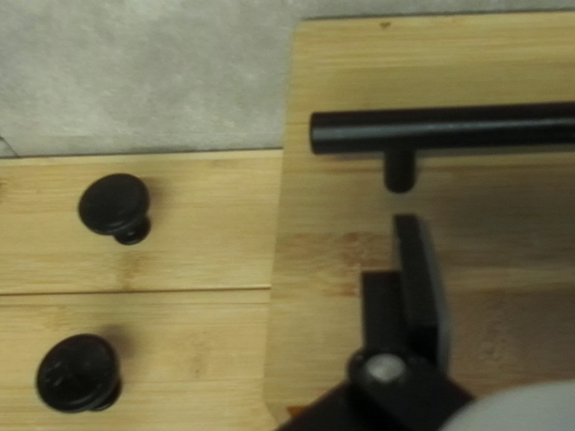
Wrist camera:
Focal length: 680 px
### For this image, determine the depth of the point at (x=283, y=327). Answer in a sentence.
The image puts the point at (x=283, y=327) at a depth of 22.7 centimeters.

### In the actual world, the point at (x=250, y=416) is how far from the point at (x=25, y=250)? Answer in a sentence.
The point at (x=25, y=250) lies at a distance from the point at (x=250, y=416) of about 14.9 centimeters.

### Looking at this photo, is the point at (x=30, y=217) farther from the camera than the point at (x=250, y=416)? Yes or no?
Yes.

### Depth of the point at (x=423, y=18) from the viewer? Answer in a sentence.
The z-distance from the camera to the point at (x=423, y=18) is 26.7 centimeters.

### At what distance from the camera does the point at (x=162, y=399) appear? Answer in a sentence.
The distance between the lens and the point at (x=162, y=399) is 31.1 centimeters.

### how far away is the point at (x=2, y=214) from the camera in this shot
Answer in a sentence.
The distance between the lens and the point at (x=2, y=214) is 37.6 centimeters.

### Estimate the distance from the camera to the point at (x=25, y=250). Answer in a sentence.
The z-distance from the camera to the point at (x=25, y=250) is 36.3 centimeters.

